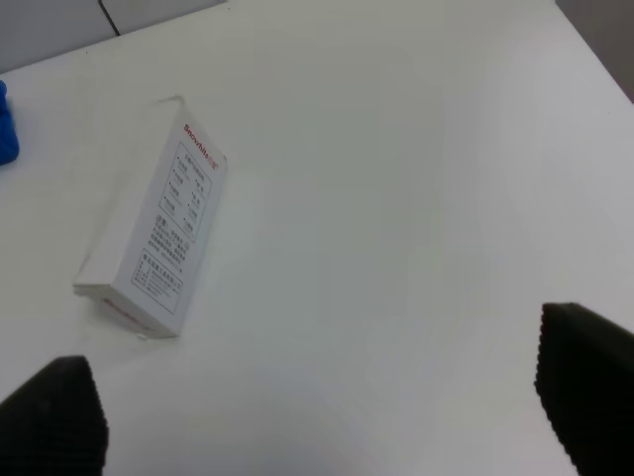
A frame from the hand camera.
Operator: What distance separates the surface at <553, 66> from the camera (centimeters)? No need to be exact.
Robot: 47 cm
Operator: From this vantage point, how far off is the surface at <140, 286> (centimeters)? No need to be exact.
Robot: 36 cm
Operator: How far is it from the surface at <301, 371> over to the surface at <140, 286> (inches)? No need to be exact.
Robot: 4 in
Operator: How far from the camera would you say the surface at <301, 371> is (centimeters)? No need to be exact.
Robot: 36 cm
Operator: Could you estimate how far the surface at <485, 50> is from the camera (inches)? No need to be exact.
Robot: 20 in
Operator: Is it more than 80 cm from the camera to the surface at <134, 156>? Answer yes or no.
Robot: no
